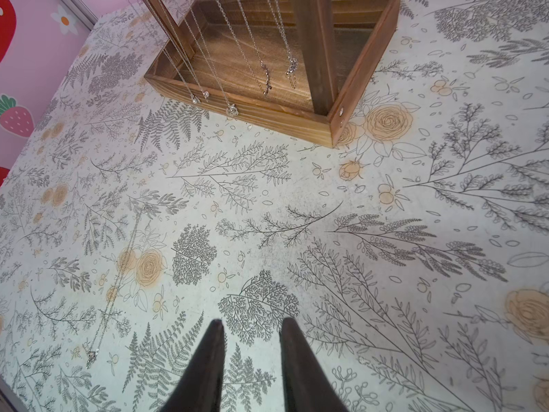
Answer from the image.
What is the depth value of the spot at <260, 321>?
Roughly 201 millimeters from the viewpoint.

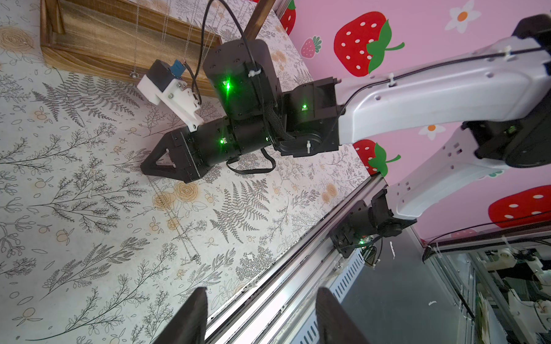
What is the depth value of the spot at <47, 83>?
Roughly 287 millimeters from the viewpoint.

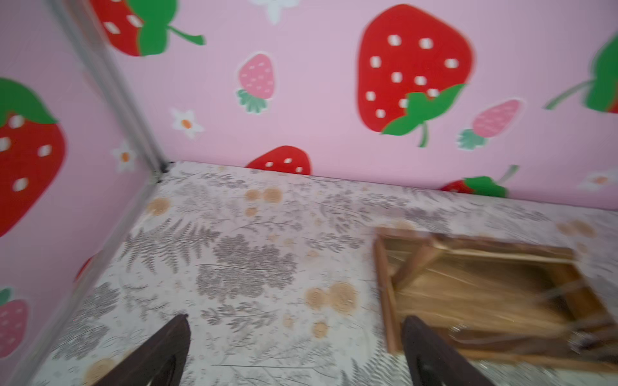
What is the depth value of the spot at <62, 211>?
Roughly 331 millimeters from the viewpoint.

